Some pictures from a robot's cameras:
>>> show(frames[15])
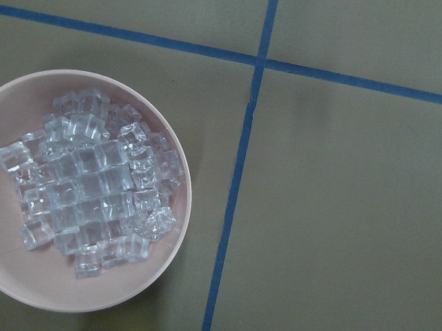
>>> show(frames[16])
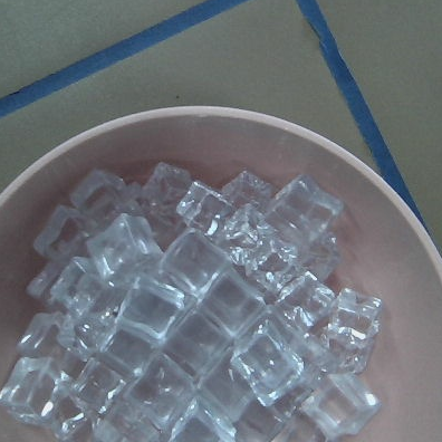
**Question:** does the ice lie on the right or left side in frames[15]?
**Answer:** left

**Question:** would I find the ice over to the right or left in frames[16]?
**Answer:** right

